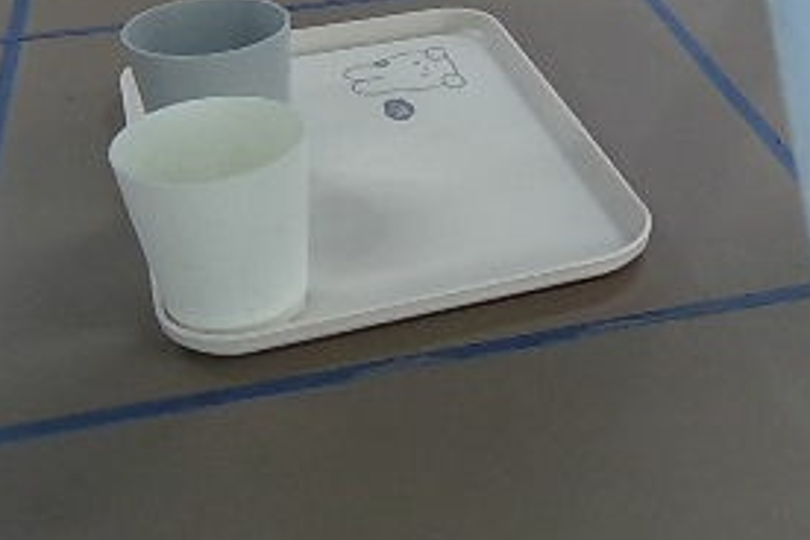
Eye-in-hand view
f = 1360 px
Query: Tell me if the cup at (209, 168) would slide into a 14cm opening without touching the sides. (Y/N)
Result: Y
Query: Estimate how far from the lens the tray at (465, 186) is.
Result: About 67.5cm from the camera.
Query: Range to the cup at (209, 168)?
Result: I'd estimate 57.0cm.
